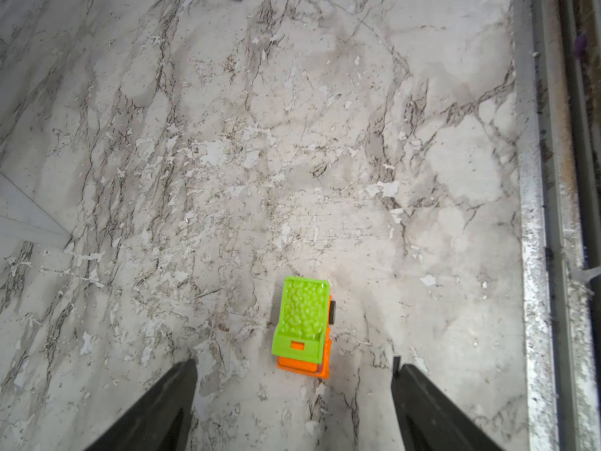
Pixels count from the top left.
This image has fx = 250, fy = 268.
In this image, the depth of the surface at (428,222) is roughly 16.1 centimeters.
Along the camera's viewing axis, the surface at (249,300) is 16.7 centimeters out.
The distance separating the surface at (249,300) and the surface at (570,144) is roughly 23.0 centimeters.
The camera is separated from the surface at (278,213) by 18.4 centimeters.
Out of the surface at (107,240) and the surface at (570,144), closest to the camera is the surface at (570,144).
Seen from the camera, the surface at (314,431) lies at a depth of 13.7 centimeters.
